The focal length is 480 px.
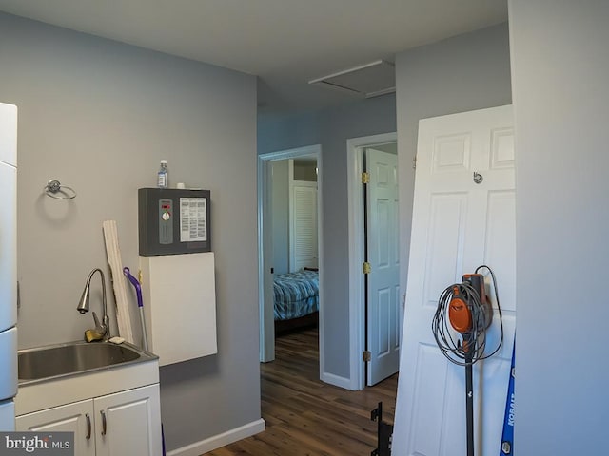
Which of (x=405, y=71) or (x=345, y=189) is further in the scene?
(x=345, y=189)

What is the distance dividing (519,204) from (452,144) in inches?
36.7

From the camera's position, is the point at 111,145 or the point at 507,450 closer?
the point at 507,450

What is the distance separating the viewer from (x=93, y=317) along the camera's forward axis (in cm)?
261

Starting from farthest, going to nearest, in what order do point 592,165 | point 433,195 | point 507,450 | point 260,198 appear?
point 260,198, point 433,195, point 507,450, point 592,165

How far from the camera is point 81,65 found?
2.60 metres

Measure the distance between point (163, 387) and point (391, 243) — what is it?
8.50ft

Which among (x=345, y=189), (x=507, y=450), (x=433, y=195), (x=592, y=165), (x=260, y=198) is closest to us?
(x=592, y=165)

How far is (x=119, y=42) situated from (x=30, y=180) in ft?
3.09

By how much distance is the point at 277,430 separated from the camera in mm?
3465

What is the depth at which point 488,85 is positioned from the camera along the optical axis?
8.72 feet

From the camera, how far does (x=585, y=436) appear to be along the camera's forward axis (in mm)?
1595

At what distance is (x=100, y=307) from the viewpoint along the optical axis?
2.65 m

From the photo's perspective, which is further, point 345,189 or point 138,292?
point 345,189

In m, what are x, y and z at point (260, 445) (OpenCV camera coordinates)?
(-0.30, 1.48, 3.23)

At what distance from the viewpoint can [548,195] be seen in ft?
5.49

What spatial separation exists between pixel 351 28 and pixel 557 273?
1.69m

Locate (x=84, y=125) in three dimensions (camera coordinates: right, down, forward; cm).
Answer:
(-121, -56, 262)

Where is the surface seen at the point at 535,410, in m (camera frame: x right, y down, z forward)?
(0.83, 0.66, 1.71)

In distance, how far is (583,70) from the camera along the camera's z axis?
1.60 meters

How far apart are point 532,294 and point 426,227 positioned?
95 centimetres

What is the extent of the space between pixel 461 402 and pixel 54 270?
219 centimetres

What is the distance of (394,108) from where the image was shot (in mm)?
3969
